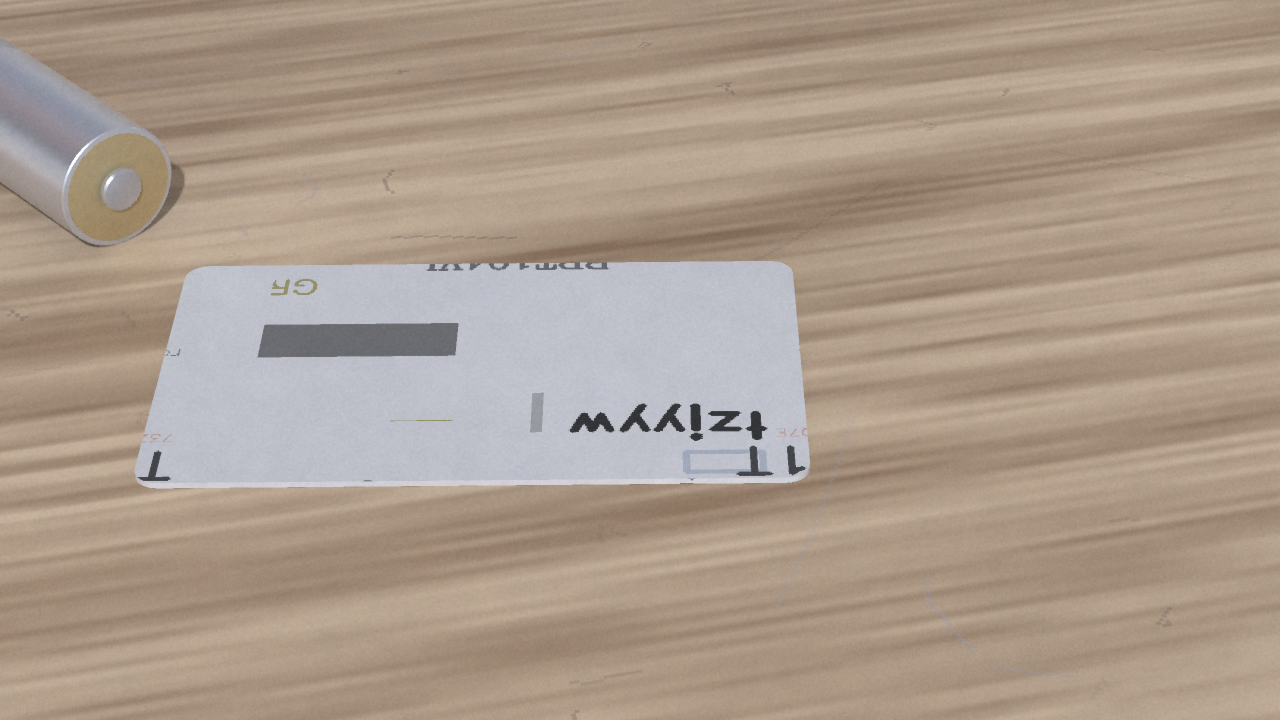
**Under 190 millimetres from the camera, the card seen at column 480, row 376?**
No

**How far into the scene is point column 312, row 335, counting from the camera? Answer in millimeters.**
387 millimetres, roughly.

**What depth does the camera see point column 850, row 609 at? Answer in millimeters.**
Its depth is about 335 millimetres.

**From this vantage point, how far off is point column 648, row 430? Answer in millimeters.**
It's roughly 366 millimetres from the lens.

